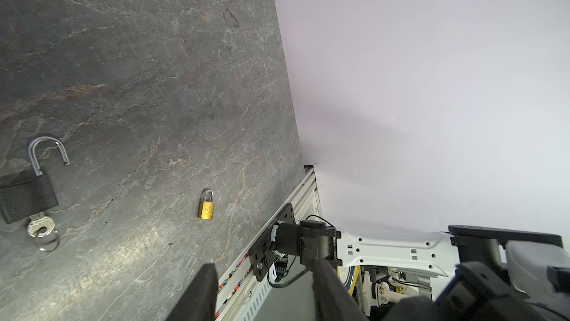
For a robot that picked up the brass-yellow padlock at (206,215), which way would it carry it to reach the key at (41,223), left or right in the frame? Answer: left
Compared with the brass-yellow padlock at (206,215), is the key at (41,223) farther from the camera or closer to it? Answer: closer
